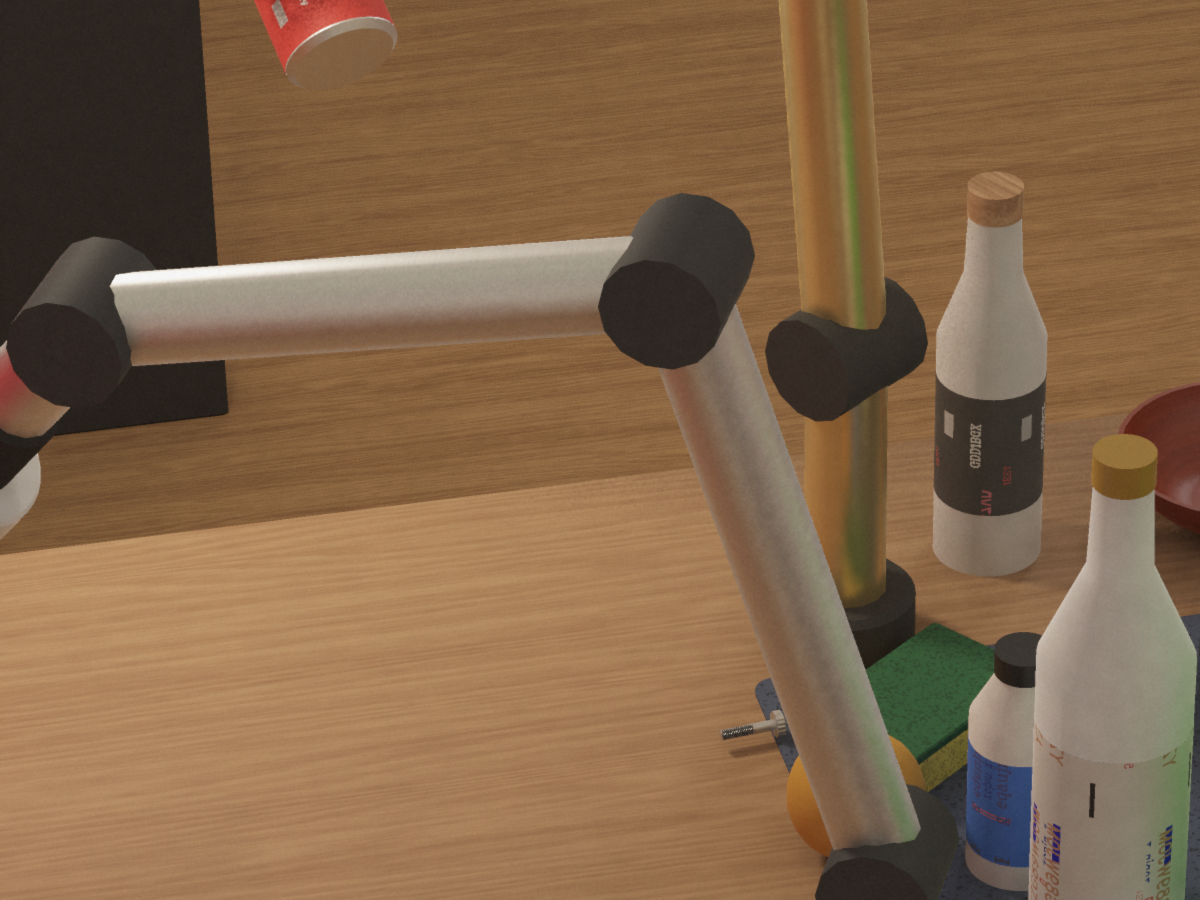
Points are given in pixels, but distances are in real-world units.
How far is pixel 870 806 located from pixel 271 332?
357mm

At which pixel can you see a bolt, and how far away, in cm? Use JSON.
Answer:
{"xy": [757, 727], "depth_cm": 267.4}

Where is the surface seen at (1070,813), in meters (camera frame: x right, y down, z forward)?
(0.225, 0.173, 2.429)

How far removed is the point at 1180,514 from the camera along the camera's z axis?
2797 millimetres

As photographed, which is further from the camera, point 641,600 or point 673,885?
point 641,600

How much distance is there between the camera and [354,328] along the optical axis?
2272mm

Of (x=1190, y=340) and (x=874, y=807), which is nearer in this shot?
(x=874, y=807)

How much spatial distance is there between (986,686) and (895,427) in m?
1.61

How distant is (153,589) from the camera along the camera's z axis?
2.81 meters

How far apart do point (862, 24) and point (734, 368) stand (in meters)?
0.35

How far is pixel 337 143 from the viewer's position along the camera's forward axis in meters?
4.55

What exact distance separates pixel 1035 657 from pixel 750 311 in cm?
179.5

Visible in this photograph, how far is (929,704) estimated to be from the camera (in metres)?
2.65

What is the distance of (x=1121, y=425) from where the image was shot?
2860mm

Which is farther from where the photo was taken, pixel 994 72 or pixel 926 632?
pixel 994 72

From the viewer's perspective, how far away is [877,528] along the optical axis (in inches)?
106.29

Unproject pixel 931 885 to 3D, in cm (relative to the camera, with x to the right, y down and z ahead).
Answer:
(15.4, 20.3, 237.0)

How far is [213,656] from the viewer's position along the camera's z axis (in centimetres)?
275.7
